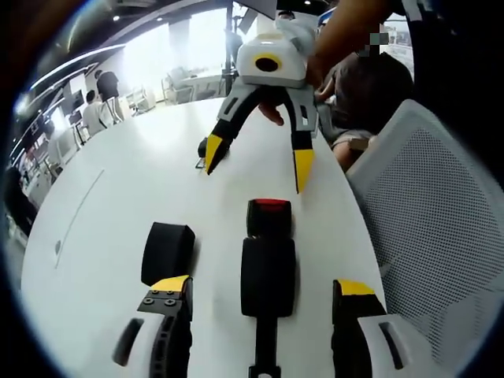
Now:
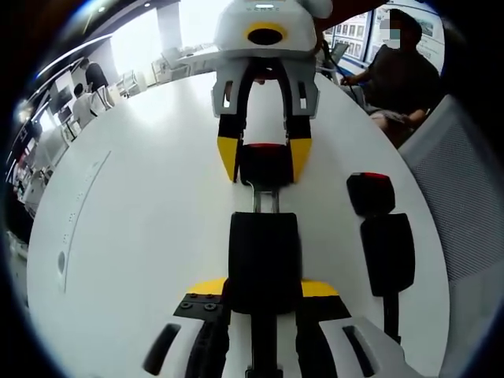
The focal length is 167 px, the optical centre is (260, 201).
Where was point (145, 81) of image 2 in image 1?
[154, 96]
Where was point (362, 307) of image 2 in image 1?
[232, 317]
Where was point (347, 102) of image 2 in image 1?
hidden
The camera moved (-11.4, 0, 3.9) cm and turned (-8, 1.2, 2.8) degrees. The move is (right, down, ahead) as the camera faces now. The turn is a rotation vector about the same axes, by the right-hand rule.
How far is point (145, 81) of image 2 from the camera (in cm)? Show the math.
In image 1: (154, 96)
Lens distortion: too large to triangulate
Depth by eye ≈ 264.0 cm
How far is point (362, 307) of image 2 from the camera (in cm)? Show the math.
In image 1: (232, 317)
Lens distortion: too large to triangulate
Depth by eye ≈ 10.3 cm
